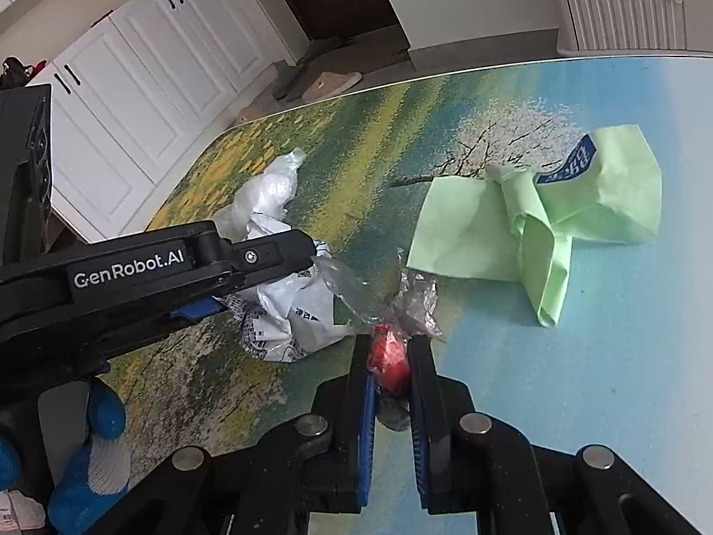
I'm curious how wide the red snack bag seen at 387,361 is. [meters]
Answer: 0.011 m.
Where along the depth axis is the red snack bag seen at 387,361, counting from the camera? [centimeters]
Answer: 10.6 cm.
